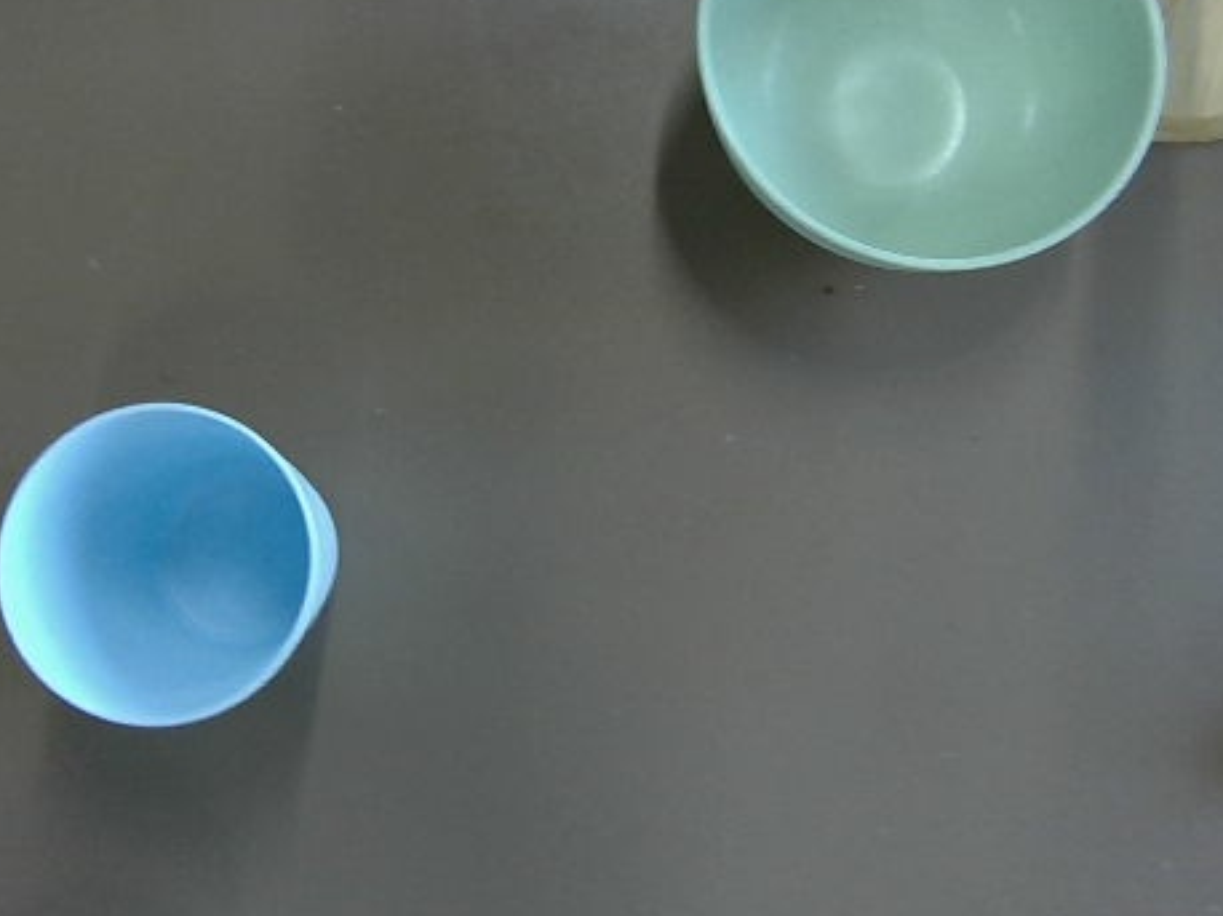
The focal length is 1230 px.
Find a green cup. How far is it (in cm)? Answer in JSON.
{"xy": [933, 49], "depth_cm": 40.0}
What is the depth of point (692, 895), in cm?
36.7
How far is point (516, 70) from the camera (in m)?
0.408
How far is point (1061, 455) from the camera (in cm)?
39.2
